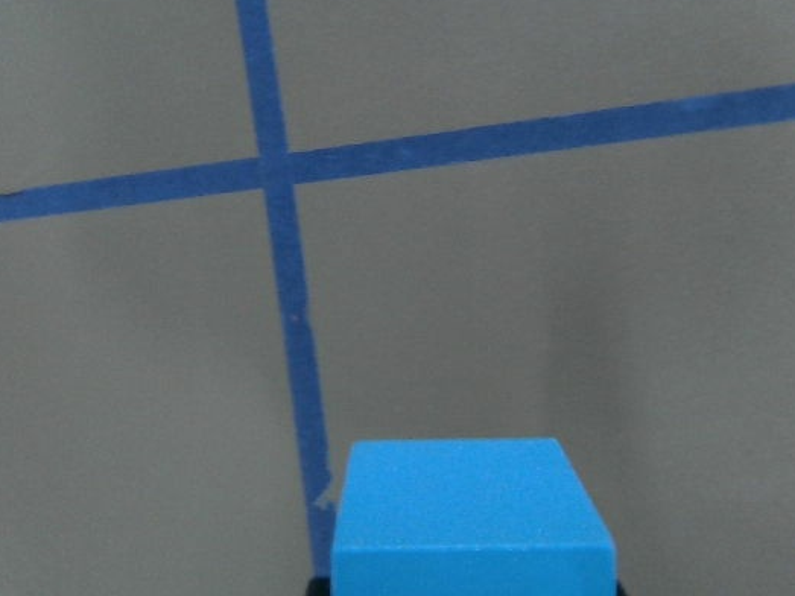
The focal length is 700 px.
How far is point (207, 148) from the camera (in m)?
0.228
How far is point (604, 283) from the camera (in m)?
0.208
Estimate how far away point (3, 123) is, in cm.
24.1
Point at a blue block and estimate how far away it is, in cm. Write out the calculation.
Pixel: (441, 517)
Opposite edges: (338, 518), (601, 518)
Apparent span = 601 - 338 = 263 px
Actual span ~ 4.8 cm
Distance from the camera = focal length * actual span / apparent span = 700 * 4.8 / 263 = 12.8 cm
